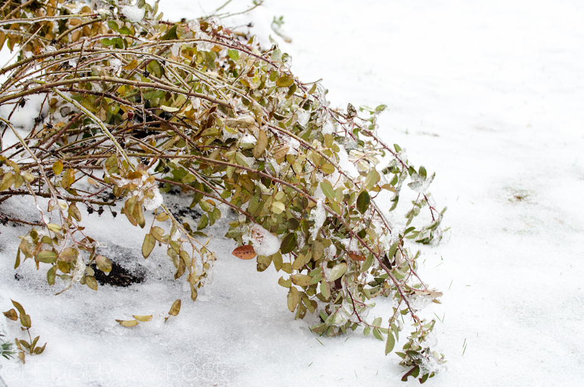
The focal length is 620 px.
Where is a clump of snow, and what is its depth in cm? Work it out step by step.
Position in the image: (262, 240)
Opposite edges: (249, 231), (277, 251)
Apparent size = √((277 − 249)² + (251 − 231)²) = 34 px
Physical size ≈ 5.1 cm
Distance from the camera = focal length × physical size / apparent size = 620 × 5.1 / 34 = 93.0 cm
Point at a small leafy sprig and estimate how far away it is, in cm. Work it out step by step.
Position in the image: (26, 327)
Opposite edges: (13, 300), (30, 354)
Apparent size = √((30 − 13)² + (354 − 300)²) = 57 px
Physical size ≈ 7.8 cm
Distance from the camera = focal length × physical size / apparent size = 620 × 7.8 / 57 = 84.8 cm
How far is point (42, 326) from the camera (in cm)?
90.1
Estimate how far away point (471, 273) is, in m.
1.218
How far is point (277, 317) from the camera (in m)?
1.038
